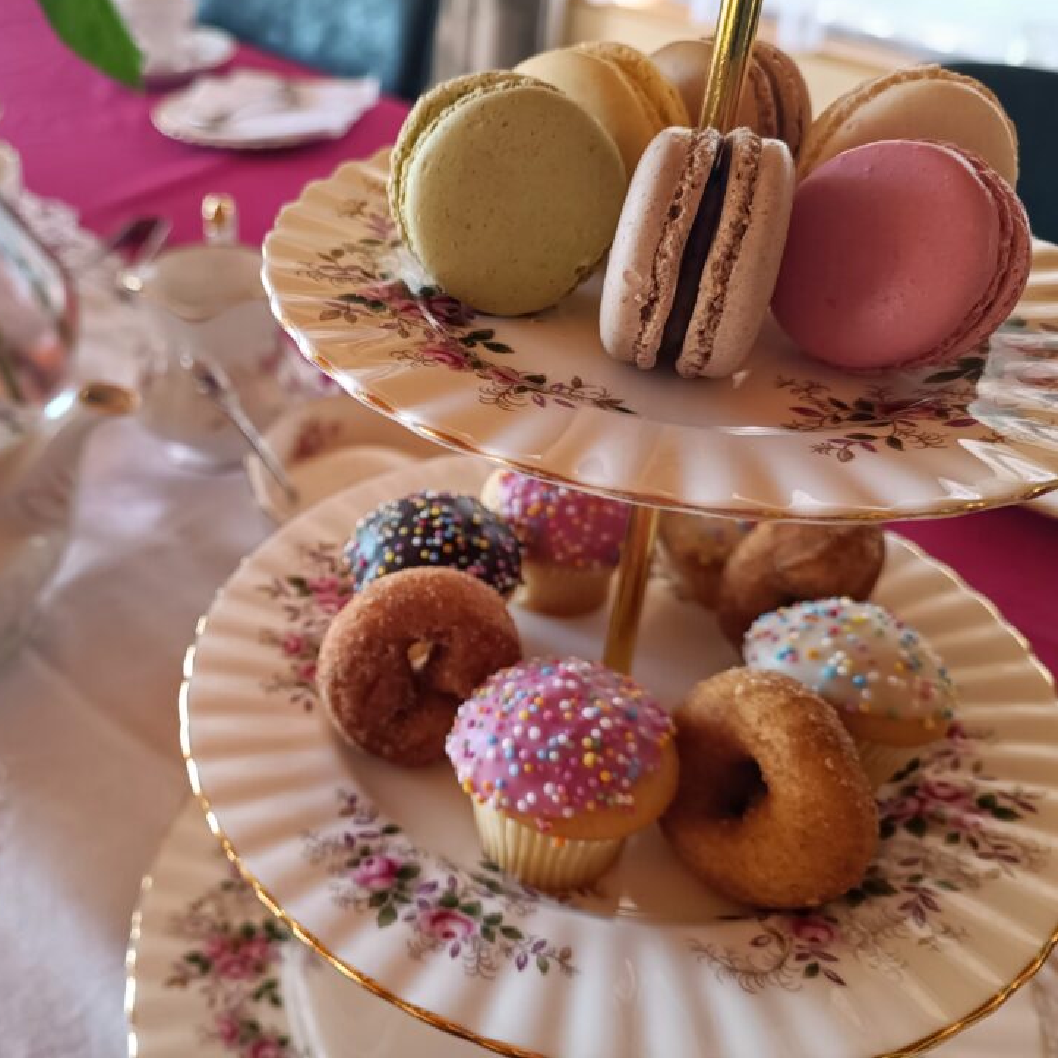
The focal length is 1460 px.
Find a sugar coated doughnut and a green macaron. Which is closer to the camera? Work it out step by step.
Sugar coated doughnut: pixel (768, 792), depth ≈ 29.7 cm
Green macaron: pixel (504, 190), depth ≈ 26.2 cm
Depths: 26.2 < 29.7
Closer to the camera: green macaron
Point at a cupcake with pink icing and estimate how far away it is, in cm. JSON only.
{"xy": [561, 766], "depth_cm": 29.4}
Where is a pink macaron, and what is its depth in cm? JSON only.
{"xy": [902, 258], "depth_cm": 25.0}
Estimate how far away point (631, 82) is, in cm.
28.2
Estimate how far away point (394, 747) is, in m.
0.328
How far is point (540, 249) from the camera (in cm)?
26.5
